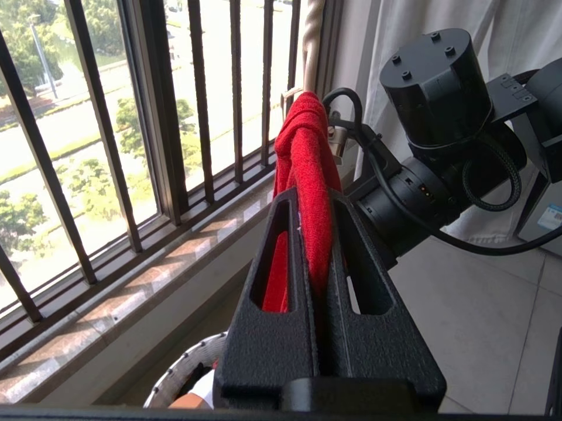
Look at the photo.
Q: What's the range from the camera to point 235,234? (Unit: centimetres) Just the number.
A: 116.5
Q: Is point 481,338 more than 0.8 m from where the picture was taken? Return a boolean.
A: true
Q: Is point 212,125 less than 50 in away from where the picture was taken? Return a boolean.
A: true
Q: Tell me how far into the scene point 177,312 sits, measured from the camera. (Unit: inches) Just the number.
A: 42.1
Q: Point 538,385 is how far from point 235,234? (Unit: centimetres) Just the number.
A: 99.3
